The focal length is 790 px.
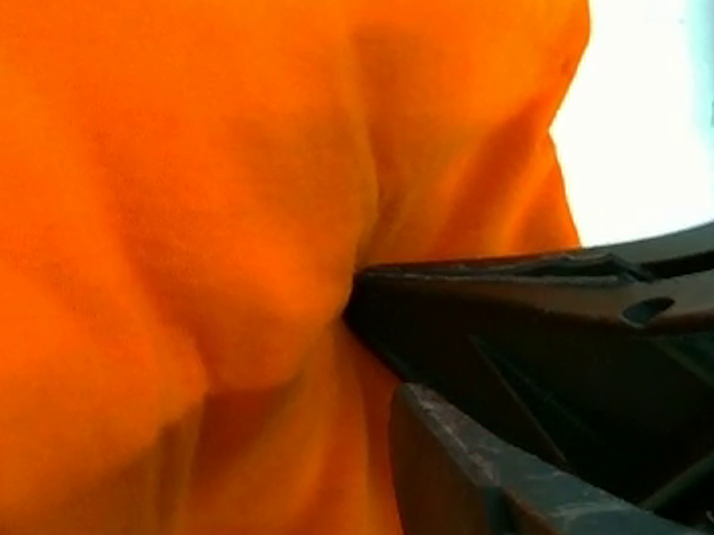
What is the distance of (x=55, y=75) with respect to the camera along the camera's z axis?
4.90 inches

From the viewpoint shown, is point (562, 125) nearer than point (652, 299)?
No

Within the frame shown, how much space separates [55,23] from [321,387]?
0.093m

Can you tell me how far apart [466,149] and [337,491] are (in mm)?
90

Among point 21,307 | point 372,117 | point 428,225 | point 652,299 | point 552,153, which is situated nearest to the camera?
point 21,307

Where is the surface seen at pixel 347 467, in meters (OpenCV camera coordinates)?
(-0.002, 0.046, 0.179)

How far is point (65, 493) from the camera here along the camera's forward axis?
0.377 feet

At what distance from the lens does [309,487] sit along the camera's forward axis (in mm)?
169

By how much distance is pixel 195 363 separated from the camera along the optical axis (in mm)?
144

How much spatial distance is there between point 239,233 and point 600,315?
0.068m

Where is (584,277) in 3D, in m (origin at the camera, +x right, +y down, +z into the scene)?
(0.045, 0.002, 0.168)

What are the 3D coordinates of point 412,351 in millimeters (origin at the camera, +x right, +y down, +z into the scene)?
(12, 20, 188)

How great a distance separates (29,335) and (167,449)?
35 mm

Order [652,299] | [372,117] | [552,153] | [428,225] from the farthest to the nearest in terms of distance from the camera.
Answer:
[552,153] → [428,225] → [372,117] → [652,299]

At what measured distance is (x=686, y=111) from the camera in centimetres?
37.8

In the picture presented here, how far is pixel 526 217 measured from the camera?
22.4cm

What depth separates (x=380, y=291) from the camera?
7.34 inches

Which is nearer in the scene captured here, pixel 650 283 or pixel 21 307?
pixel 21 307

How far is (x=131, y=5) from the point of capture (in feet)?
0.442

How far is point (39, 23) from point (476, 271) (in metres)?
0.106

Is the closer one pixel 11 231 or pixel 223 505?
pixel 11 231

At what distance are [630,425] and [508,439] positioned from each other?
2.8 cm

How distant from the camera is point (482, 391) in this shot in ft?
0.588
